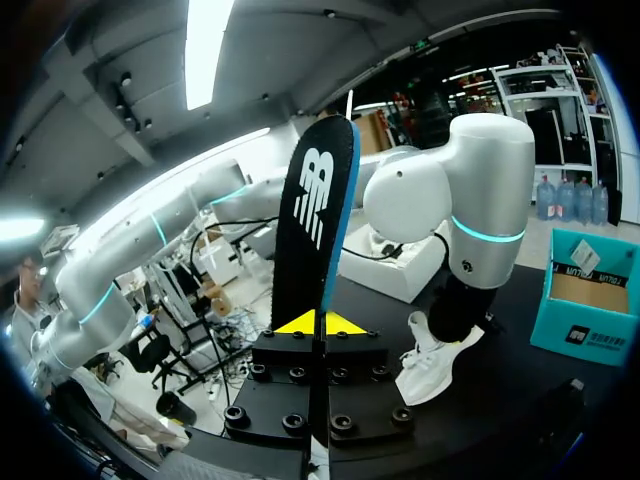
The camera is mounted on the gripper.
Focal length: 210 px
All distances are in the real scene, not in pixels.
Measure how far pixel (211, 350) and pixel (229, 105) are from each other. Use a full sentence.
distance from pixel (211, 350) to pixel (229, 105) is roughly 4.59 metres

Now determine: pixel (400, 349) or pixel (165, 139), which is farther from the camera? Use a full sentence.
Looking at pixel (400, 349) and pixel (165, 139), the one further back is pixel (165, 139).

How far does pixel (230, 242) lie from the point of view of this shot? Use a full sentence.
The z-distance from the camera to pixel (230, 242) is 2.82 metres.

